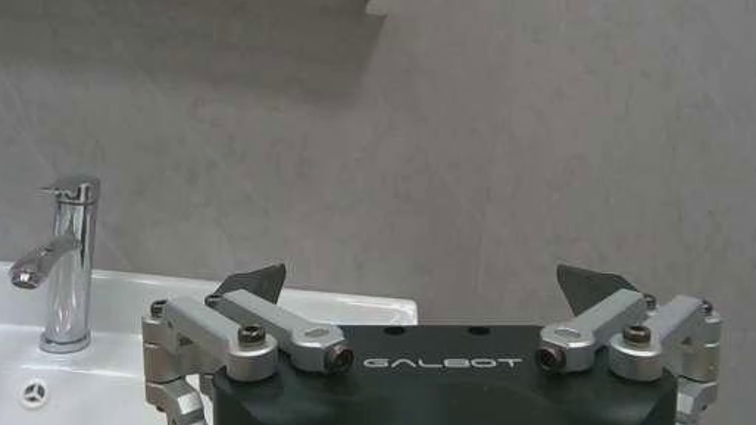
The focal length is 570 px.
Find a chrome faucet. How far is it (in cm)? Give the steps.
Location: (66, 265)
Endpoints: (47, 350), (57, 183)
Apparent span = sqrt((57 - 47)**2 + (350 - 183)**2) = 167 px
Physical span ~ 18.8 cm
Distance from the camera = focal length * physical span / apparent span = 570 * 18.8 / 167 = 64.2 cm
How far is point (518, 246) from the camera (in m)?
0.775
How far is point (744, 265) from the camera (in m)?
0.814
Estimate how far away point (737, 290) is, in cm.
81.4
